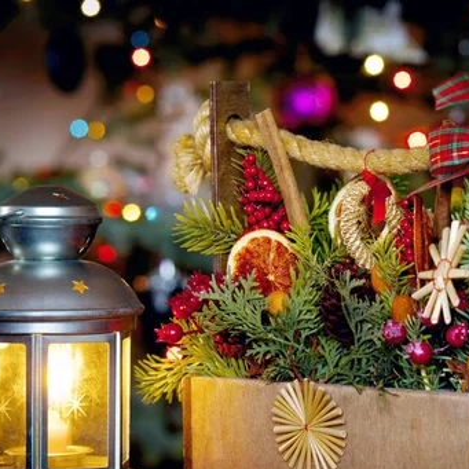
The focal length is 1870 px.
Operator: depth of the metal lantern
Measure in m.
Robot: 1.26 metres
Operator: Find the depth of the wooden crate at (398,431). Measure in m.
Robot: 1.19 metres
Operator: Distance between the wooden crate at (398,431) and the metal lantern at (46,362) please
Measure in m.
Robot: 0.25 metres
